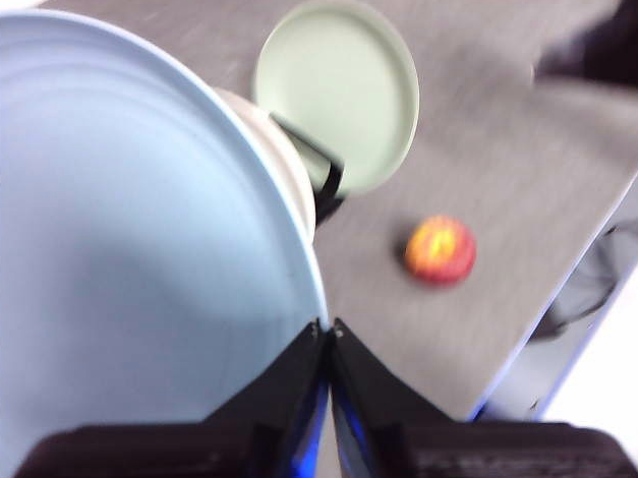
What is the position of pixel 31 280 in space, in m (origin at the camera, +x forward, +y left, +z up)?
(0.179, 0.110, -0.016)

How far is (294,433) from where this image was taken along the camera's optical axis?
8.3 cm

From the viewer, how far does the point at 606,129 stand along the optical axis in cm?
59.2

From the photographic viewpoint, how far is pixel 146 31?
660mm

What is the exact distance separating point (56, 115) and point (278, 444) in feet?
0.460

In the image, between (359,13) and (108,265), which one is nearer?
(108,265)

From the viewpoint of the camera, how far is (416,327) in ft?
1.537

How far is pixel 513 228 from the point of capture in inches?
20.51

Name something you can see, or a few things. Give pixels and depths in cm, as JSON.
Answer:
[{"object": "blue plate", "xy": [126, 272], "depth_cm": 16.8}]

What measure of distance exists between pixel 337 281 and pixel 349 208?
8.8cm

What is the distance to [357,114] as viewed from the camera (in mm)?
505

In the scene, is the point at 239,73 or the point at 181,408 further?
the point at 239,73

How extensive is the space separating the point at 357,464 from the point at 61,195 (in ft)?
0.459

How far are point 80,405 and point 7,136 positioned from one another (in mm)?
104

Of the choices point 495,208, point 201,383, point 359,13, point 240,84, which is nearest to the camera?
point 201,383

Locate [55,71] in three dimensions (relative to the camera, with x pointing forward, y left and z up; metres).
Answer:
(0.151, 0.085, 0.054)

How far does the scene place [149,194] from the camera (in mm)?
158

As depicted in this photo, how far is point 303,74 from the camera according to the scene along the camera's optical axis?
0.507 metres
